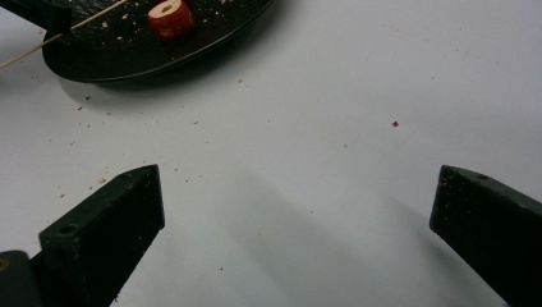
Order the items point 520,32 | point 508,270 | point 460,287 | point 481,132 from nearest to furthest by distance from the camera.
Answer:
point 508,270
point 460,287
point 481,132
point 520,32

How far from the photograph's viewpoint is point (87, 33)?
23.3 centimetres

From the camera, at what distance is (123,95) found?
196 millimetres

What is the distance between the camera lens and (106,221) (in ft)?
0.204

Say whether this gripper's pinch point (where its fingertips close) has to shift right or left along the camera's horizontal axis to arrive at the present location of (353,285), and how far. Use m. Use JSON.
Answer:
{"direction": "right", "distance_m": 0.021}

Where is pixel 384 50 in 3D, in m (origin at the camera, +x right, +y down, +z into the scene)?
(0.068, -0.061, 0.165)

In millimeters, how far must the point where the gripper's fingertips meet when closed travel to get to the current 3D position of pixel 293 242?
30

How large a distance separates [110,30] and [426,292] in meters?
0.281

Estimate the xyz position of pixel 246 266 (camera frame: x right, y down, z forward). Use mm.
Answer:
(-10, 46, 111)

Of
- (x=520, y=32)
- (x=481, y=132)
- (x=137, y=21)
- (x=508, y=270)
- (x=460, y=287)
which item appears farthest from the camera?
(x=137, y=21)

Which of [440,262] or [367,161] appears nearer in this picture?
[440,262]

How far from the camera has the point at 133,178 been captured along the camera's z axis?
0.250 ft

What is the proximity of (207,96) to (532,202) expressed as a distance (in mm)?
158

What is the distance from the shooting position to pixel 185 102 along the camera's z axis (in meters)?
0.177

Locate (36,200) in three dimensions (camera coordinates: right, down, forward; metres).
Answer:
(-0.133, 0.027, 0.157)

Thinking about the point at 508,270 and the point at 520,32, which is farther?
the point at 520,32

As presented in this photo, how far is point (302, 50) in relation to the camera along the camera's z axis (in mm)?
181

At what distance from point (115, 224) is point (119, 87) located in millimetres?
169

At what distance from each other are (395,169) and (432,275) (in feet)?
0.143

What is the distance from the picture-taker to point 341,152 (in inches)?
5.19

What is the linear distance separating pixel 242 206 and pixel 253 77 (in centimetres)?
8.8

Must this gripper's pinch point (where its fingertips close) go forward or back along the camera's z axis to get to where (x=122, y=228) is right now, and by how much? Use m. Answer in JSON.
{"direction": "back", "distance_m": 0.045}

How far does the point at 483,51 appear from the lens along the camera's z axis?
0.147 metres

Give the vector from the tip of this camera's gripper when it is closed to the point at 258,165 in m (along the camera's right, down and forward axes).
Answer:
(-0.015, 0.000, 0.026)

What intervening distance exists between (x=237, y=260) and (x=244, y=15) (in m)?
0.154

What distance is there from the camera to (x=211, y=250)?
118 mm

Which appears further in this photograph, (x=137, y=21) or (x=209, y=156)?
(x=137, y=21)
